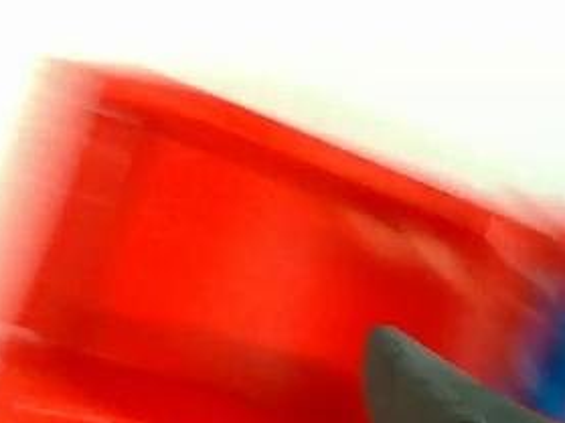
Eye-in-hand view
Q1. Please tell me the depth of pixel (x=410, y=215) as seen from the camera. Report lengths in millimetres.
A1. 344 mm.

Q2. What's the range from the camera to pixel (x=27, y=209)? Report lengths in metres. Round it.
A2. 0.31 m.

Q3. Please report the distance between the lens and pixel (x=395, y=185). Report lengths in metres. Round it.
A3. 0.31 m.

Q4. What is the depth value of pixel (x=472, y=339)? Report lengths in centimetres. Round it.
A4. 36 cm.

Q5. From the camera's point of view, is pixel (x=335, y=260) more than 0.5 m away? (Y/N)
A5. N.

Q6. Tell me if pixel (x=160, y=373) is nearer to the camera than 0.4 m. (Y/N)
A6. Y.

